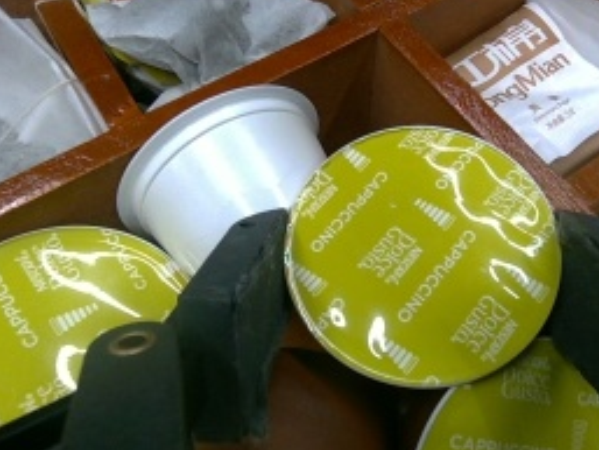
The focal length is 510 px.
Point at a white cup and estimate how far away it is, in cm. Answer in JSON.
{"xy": [222, 169], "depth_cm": 10.6}
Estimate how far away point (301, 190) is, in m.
0.094
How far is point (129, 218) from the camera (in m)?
0.112
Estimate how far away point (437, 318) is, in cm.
8.8
